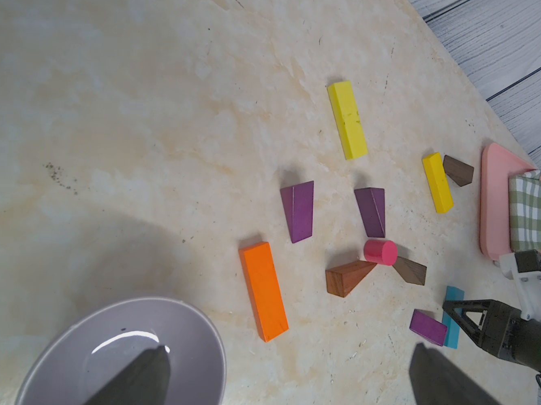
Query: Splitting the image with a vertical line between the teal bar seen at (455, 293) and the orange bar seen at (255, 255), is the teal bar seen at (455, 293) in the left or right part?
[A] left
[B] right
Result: B
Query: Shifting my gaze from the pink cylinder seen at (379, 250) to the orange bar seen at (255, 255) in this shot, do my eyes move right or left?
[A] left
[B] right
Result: A
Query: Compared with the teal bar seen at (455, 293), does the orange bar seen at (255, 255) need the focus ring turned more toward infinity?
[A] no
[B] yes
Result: A
